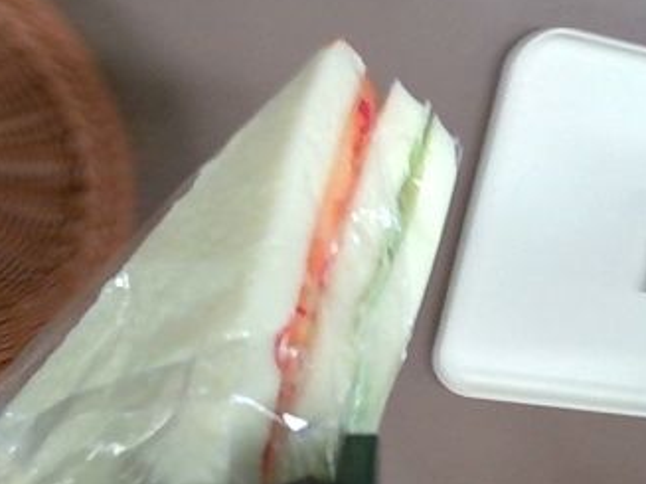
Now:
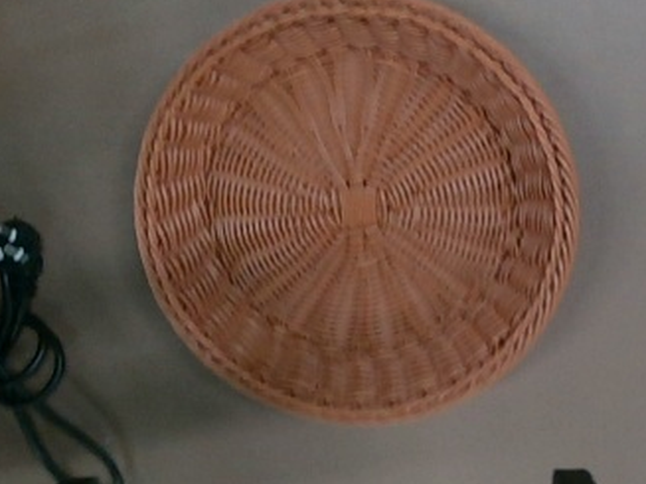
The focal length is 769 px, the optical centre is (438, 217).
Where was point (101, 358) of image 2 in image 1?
out of view
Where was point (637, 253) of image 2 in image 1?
hidden
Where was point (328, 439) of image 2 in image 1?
out of view
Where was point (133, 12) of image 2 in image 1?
out of view
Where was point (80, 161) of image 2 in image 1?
out of view
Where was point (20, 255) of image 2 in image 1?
out of view
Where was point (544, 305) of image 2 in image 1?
hidden
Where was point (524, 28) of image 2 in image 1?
[142, 26]
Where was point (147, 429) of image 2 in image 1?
out of view
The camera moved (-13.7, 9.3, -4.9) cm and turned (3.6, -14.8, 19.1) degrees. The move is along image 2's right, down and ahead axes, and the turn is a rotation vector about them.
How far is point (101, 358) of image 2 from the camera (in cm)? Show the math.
Same point in image 1: out of view, so can't triangulate
Depth ~ 58.6 cm
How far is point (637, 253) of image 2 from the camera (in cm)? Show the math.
Same point in image 1: hidden, so can't triangulate
Depth ~ 57.2 cm
